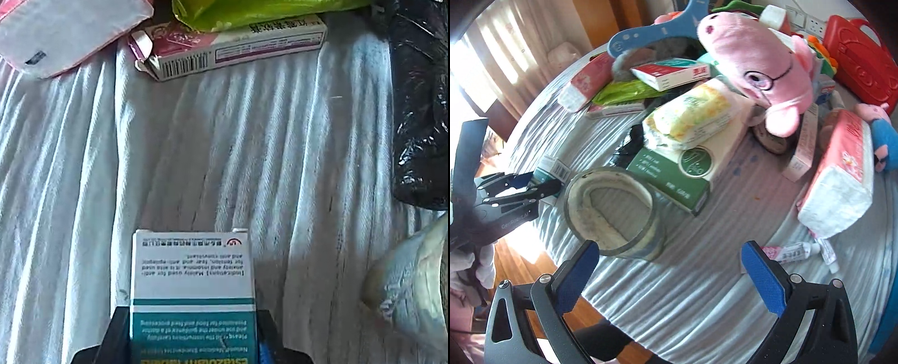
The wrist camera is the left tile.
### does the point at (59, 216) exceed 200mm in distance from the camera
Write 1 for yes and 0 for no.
0

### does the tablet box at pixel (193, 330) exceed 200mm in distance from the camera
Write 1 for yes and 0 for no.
0

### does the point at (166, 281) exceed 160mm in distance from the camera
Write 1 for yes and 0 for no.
0

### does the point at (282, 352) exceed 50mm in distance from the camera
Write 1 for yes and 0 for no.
1

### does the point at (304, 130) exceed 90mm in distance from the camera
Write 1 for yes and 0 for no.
1

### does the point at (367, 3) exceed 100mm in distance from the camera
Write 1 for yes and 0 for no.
1

